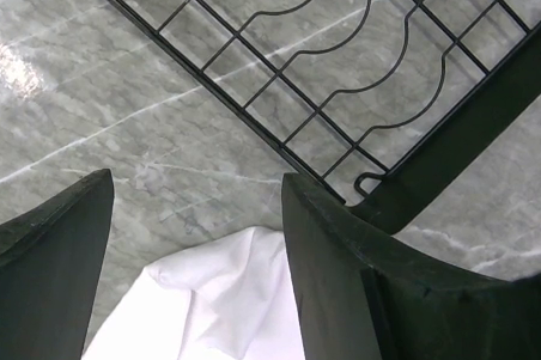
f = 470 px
**How far off are the gripper fingertips from the white cloth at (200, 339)? [inches] No need to be exact.**
Around 9 in.

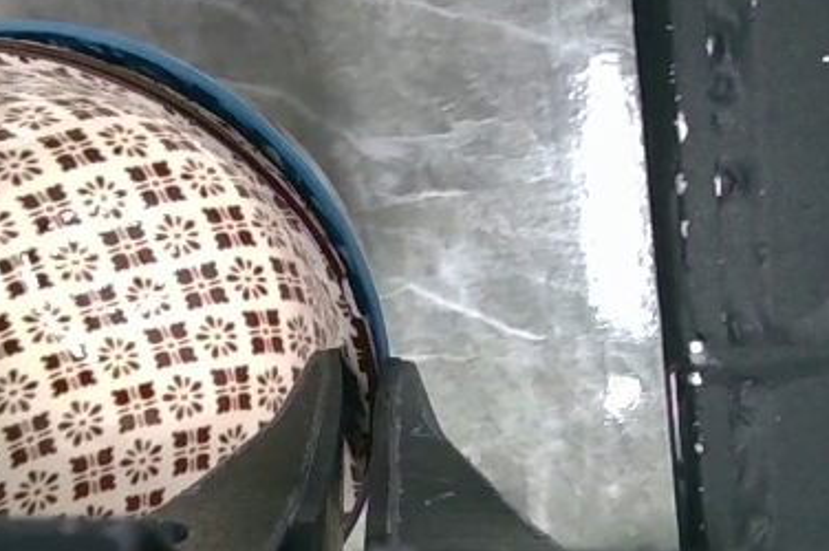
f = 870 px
**How far off are the gripper fingertips from the pink patterned bowl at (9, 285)? [inches] No need to be exact.**
Around 3 in.

